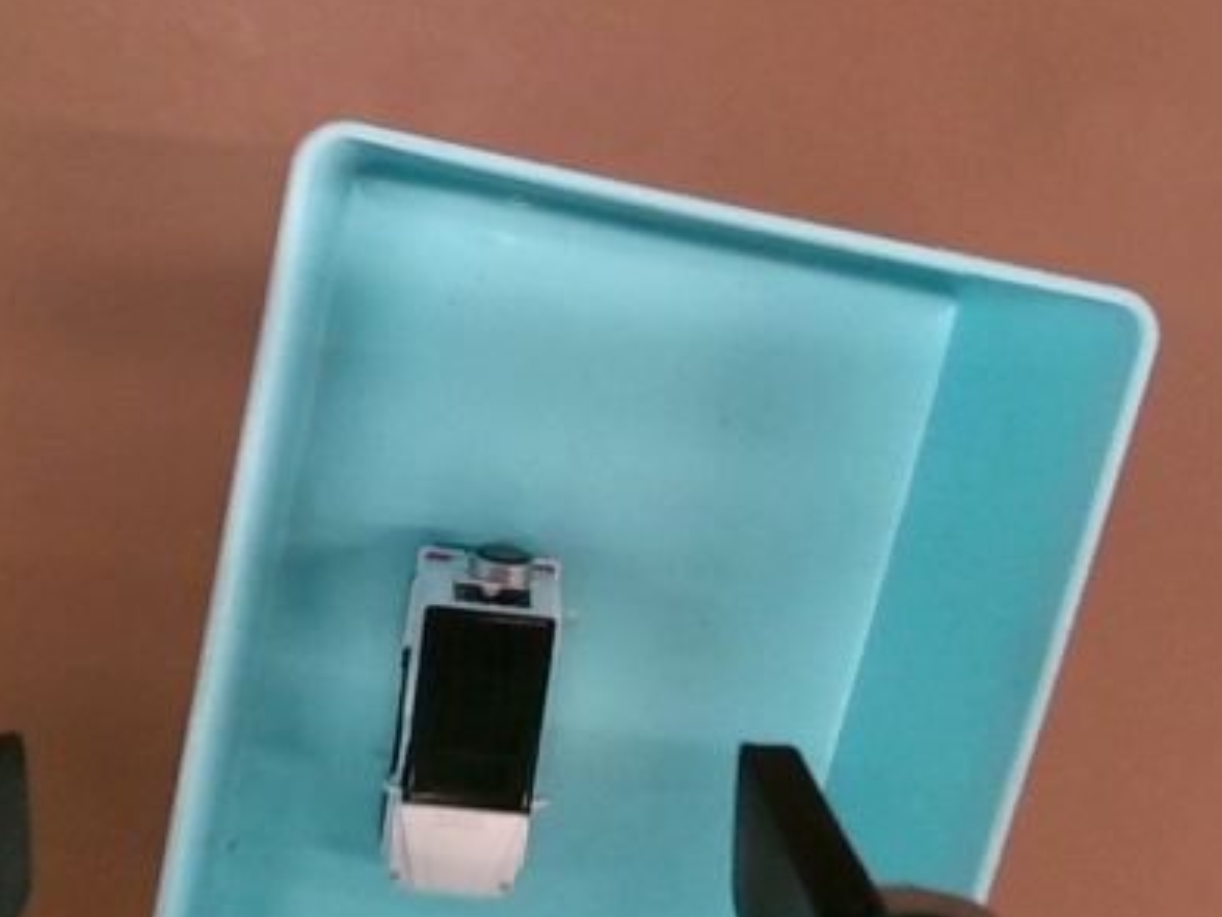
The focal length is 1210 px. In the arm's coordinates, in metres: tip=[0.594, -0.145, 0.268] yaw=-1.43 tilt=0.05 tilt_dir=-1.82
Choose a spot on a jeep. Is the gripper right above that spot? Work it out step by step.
Jeep: at (472, 722)
Spot straight below the gripper: (402, 405)
Offset right in the picture: about 0.022 m
Offset up in the picture: about -0.096 m
Picture right, in the arm's axes = (cos(yaw), sin(yaw)) = (cos(-1.43), sin(-1.43)) = (0.140, -0.990)
Picture up, in the arm's axes = (-sin(yaw), cos(yaw)) = (0.990, 0.140)
Move = offset right * picture right + offset up * picture up = 0.022 * (0.140, -0.990) + (-0.096) * (0.990, 0.140) = (-0.092, -0.035) m
Goal = tip + move = (0.594, -0.145) + (-0.092, -0.035) = (0.502, -0.180) m
Length of the move = sqrt((-0.092)^2 + (-0.035)^2) = 0.098 m
Lined up (within 0.02 m)? 0.098 >= 0.02, so no
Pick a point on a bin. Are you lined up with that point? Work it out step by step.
Bin: at (1011, 616)
Spot straight below the gripper: (402, 405)
Offset right in the picture: about 0.185 m
Offset up in the picture: about -0.055 m
Picture right, in the arm's axes = (cos(yaw), sin(yaw)) = (cos(-1.43), sin(-1.43)) = (0.140, -0.990)
Picture up, in the arm's axes = (-sin(yaw), cos(yaw)) = (0.990, 0.140)
Move = offset right * picture right + offset up * picture up = 0.185 * (0.140, -0.990) + (-0.055) * (0.990, 0.140) = (-0.029, -0.191) m
Goal = tip + move = (0.594, -0.145) + (-0.029, -0.191) = (0.565, -0.336) m
Length of the move = sqrt((-0.029)^2 + (-0.191)^2) = 0.193 m
Lined up (within 0.02 m)? 0.193 >= 0.02, so no
